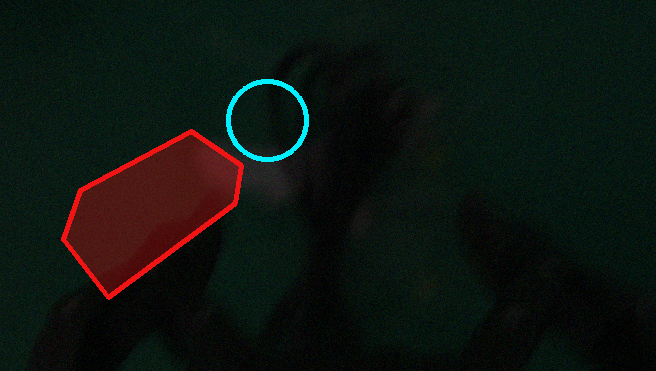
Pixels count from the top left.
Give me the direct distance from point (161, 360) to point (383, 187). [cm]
19.5 cm
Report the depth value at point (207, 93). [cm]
22.6 cm
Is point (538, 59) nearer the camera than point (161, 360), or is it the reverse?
point (538, 59)
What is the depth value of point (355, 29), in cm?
20.5 cm
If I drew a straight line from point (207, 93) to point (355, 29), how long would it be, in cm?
9.8 cm
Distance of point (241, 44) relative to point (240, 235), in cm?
11.8 cm
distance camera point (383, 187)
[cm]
20.8 cm
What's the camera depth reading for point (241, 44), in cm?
21.9 cm
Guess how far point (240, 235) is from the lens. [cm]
22.8 cm
